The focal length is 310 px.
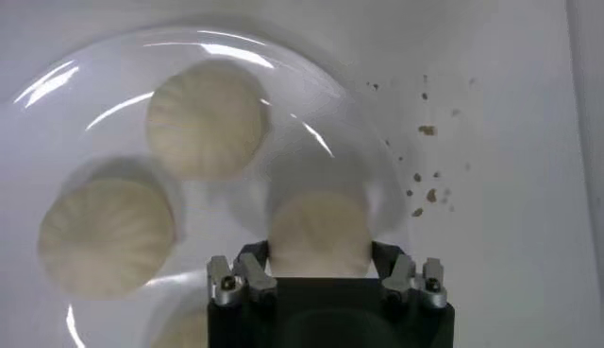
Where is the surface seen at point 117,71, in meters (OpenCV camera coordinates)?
(-0.134, -0.074, 0.219)

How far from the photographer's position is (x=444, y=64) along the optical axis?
0.886 ft

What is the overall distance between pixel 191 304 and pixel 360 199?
0.504 ft

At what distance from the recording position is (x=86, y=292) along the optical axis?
0.208 metres

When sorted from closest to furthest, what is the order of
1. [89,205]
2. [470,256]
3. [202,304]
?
[89,205] < [202,304] < [470,256]

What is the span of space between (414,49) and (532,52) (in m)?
0.114

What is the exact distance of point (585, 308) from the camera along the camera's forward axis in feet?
0.905

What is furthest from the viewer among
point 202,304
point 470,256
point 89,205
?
point 470,256

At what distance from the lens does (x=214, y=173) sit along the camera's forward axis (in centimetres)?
23.0

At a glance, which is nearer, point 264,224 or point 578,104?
point 264,224

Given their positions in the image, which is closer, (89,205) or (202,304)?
(89,205)

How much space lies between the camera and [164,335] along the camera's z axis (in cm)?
22.8

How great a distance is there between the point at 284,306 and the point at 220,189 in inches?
4.87

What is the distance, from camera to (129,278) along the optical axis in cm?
21.3

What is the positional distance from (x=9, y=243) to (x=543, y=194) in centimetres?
42.3

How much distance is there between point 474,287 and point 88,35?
376mm

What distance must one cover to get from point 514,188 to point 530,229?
39 mm

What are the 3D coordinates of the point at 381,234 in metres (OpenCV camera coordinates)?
(0.061, 0.047, 0.249)

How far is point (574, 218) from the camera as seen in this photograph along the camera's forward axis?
27.8cm

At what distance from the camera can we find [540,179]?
27.6 centimetres

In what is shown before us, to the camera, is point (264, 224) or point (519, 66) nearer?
point (264, 224)

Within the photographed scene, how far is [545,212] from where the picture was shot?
27.5 centimetres

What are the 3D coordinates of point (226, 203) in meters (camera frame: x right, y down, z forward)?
(-0.062, 0.022, 0.240)
